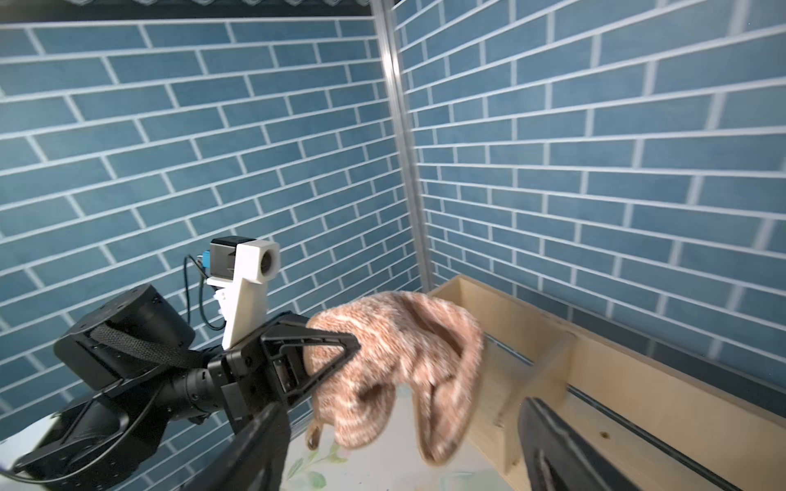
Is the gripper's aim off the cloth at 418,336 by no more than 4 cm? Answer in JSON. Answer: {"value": false}
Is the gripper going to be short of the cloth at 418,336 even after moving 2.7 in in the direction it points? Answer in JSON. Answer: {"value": true}
